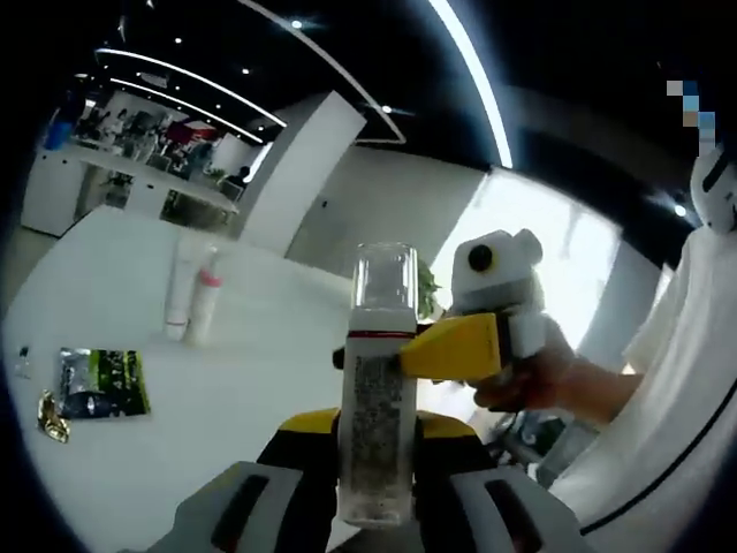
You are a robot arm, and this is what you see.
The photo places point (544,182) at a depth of 6.7 ft.
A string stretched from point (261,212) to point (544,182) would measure 10.4 ft.
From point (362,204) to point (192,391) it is 10.6 ft.
